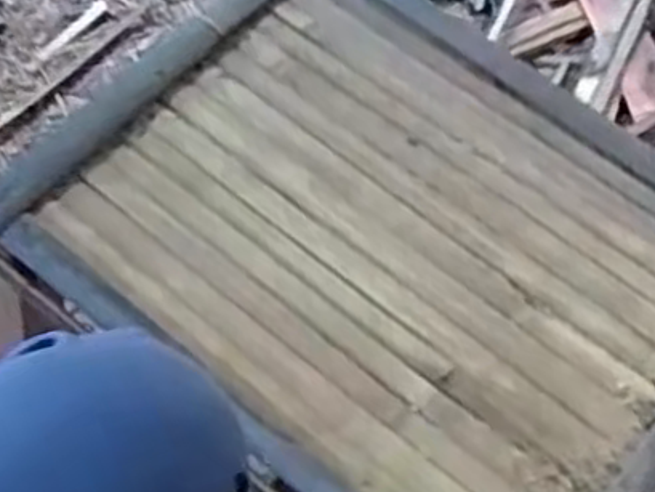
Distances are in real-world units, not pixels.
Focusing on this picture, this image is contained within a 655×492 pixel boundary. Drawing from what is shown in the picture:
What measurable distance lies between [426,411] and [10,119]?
61.3 cm

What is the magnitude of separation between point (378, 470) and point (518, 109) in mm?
270

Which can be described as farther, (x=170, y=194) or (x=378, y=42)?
(x=378, y=42)

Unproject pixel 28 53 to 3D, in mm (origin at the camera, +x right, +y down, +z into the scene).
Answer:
(-310, -199, 1125)

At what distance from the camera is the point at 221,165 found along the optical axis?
2.217 ft

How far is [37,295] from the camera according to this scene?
0.63 m

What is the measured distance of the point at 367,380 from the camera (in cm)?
63.0

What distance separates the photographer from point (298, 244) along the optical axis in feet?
2.18

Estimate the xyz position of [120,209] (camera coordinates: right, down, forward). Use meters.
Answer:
(-0.122, -0.022, 0.645)

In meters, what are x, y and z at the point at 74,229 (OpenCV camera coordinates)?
(-0.145, -0.009, 0.625)

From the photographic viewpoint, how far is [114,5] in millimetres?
1166

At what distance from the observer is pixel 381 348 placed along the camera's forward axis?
2.101 feet

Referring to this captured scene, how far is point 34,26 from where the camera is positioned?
3.745 ft

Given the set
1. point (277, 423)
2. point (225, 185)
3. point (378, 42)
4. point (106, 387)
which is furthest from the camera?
point (378, 42)

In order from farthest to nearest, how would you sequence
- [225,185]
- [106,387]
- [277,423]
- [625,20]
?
[625,20] > [225,185] > [277,423] > [106,387]

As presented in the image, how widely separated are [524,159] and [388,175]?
3.69 inches

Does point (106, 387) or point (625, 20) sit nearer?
point (106, 387)

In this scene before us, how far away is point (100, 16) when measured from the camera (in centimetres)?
115.6

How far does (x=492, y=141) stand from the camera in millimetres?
727

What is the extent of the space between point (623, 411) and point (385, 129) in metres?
0.23

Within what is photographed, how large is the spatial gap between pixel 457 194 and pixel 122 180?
8.27 inches

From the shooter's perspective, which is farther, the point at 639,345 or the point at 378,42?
the point at 378,42

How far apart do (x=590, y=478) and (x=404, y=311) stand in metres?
0.14
